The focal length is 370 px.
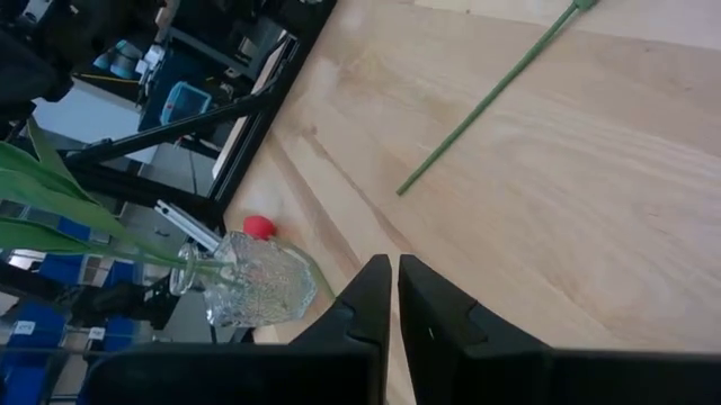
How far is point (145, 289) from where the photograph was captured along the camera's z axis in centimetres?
68.3

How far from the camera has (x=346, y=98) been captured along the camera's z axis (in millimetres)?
439

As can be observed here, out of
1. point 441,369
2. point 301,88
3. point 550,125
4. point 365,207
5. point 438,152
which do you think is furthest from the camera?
point 301,88

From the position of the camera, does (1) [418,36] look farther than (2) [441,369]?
Yes

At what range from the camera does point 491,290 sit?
22.8 cm

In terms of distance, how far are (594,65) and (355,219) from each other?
8.81 inches

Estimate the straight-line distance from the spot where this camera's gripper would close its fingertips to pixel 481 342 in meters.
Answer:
0.052

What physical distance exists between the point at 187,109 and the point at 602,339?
2.644 m

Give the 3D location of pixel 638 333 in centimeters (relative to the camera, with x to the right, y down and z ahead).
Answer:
(12.8, 6.0, 16.7)

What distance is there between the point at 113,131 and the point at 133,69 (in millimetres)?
2257

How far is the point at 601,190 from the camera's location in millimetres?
197

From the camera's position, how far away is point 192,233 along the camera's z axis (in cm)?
58.2

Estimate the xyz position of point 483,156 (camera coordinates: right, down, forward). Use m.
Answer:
(0.088, -0.034, 0.262)

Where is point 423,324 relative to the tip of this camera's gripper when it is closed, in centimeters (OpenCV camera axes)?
(0.2, 0.7, -3.2)

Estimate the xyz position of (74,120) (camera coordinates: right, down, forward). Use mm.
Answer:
(-3098, -902, 3896)

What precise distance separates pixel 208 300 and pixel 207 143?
2.661 meters

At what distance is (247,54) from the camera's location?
8.786ft

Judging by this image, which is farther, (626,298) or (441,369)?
(626,298)

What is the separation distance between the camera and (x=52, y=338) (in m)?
2.652

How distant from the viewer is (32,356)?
8.260 feet

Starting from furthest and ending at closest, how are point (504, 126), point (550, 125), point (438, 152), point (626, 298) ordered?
point (438, 152)
point (504, 126)
point (550, 125)
point (626, 298)

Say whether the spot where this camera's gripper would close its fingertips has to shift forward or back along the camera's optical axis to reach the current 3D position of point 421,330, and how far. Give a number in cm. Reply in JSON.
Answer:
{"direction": "back", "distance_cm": 3.1}

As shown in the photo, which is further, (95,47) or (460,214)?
(95,47)

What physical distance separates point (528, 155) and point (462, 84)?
0.315ft

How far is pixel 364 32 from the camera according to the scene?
456 millimetres

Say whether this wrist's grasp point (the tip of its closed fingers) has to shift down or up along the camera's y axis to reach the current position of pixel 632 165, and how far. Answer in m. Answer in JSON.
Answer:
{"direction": "up", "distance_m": 0.039}

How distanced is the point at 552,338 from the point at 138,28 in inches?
17.10
